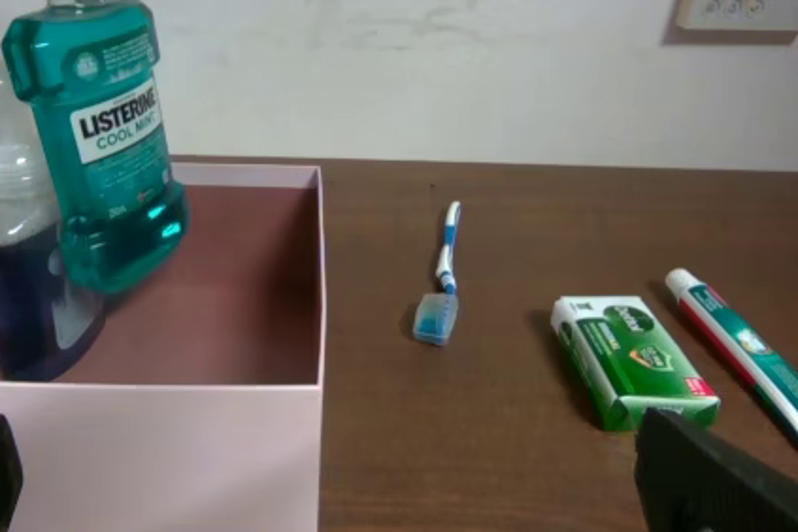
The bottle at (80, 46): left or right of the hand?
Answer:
Left.
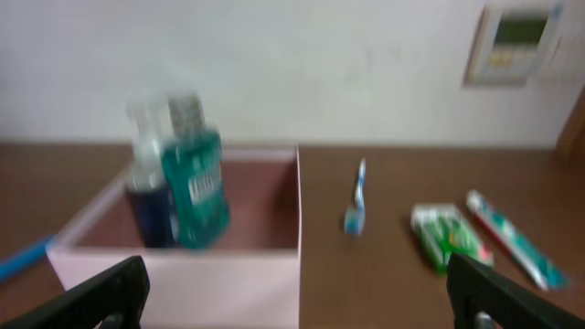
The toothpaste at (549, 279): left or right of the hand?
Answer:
Right.
